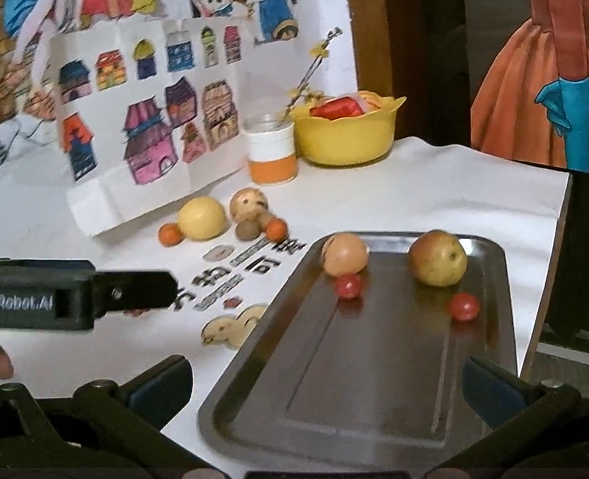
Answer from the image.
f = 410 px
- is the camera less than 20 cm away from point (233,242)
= no
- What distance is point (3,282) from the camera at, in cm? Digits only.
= 12.9
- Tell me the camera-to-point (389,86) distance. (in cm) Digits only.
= 78.7
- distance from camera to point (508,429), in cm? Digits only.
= 6.5
